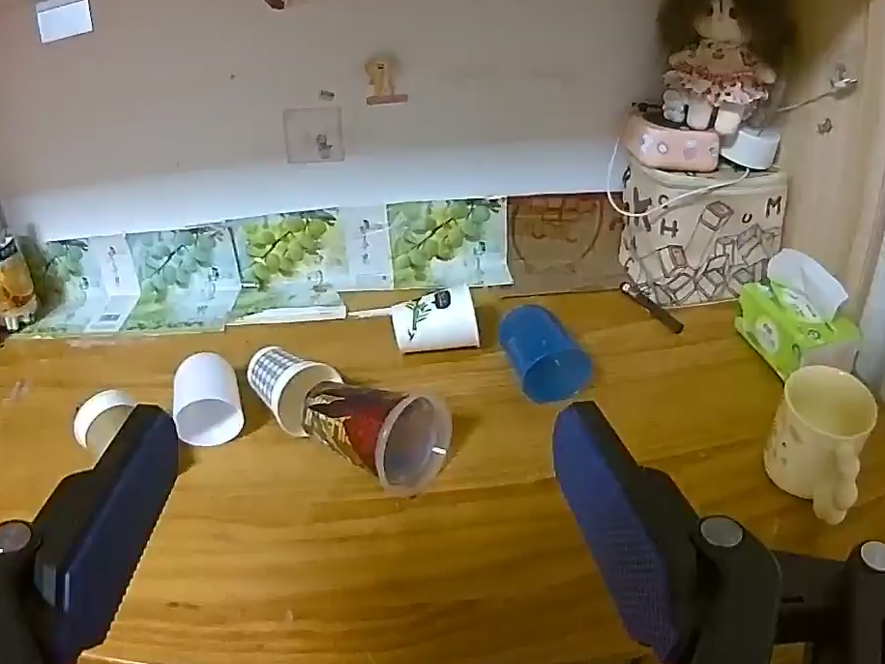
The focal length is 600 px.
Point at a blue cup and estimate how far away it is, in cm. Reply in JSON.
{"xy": [549, 365], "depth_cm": 54.5}
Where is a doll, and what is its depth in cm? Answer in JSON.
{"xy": [726, 29], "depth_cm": 55.5}
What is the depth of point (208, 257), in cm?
79.7
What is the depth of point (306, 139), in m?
0.73
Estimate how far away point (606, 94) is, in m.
0.69
